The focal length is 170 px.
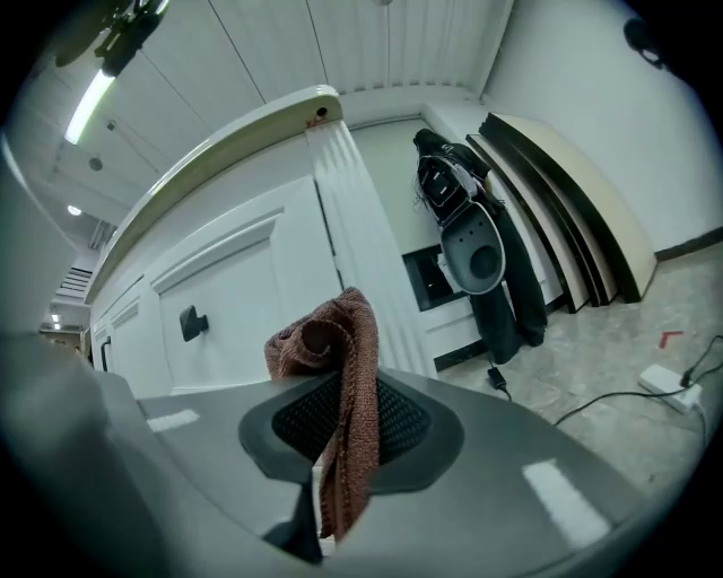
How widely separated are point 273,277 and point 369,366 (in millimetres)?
107

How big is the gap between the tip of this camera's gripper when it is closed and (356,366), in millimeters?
15

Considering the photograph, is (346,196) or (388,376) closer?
(388,376)

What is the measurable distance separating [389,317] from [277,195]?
5.90 inches

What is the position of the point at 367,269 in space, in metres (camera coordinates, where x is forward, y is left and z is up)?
(0.132, -0.005, 0.011)

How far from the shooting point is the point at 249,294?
13.8 centimetres

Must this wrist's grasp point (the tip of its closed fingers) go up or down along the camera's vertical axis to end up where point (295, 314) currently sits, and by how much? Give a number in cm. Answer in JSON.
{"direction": "up", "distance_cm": 2.8}

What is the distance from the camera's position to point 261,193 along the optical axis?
0.507ft

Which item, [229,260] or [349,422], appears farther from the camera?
[229,260]

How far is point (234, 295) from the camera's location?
140mm

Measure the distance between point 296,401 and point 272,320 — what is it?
8.7 cm

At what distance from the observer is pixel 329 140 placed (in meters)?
0.159

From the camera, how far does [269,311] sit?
0.440 feet

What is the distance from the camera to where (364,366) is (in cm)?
9.4

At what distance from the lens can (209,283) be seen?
0.471 feet

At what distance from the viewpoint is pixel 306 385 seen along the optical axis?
0.252 feet

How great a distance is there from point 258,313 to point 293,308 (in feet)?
0.118

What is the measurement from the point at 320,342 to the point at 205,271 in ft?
0.531

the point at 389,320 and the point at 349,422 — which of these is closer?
the point at 349,422

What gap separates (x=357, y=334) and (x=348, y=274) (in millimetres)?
50

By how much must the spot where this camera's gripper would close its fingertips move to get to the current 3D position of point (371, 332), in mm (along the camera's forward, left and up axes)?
(-4, -13, 23)

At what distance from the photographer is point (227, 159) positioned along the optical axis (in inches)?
6.40

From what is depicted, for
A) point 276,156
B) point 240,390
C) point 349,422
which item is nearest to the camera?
point 240,390

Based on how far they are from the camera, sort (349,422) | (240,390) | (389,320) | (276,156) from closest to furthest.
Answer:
1. (240,390)
2. (349,422)
3. (389,320)
4. (276,156)

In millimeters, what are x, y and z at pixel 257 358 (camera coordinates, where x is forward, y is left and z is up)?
(129, 92, -66)

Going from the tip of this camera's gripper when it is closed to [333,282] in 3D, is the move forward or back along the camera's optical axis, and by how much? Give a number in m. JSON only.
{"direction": "forward", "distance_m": 0.025}

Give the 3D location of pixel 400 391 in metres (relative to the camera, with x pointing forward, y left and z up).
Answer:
(0.073, -0.019, -0.052)
